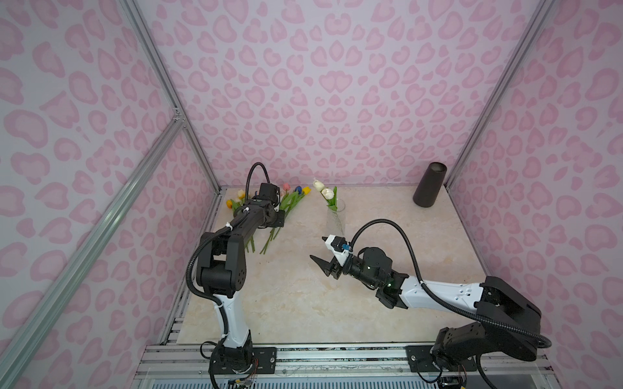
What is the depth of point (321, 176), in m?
1.23
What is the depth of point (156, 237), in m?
0.83
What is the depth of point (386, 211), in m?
1.14
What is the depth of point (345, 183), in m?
1.26
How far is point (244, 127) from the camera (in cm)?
100.7
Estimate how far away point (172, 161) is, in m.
0.92
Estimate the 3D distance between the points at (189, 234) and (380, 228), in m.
0.82
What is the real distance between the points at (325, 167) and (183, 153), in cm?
61.3
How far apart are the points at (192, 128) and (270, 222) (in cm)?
52.9
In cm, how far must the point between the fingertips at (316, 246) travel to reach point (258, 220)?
19.2
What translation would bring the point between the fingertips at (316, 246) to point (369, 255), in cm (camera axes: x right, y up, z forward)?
13.4, 0.1, -14.2
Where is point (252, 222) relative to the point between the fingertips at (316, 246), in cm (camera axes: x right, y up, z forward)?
-16.8, 8.0, -9.7
